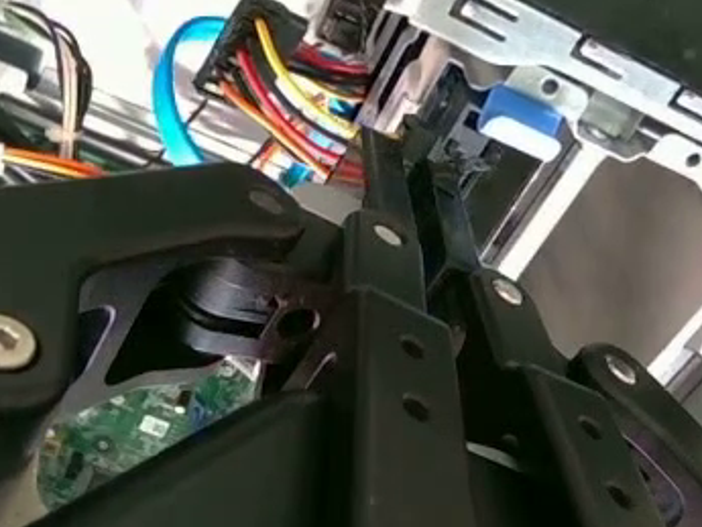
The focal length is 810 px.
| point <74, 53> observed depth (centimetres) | 26.7 |
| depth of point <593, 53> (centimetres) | 14.7 |
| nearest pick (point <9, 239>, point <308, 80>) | point <9, 239> |
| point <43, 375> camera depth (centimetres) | 7.0 |
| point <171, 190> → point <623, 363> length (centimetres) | 7.1 |
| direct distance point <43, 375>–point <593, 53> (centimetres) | 11.5 |
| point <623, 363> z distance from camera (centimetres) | 12.3 |
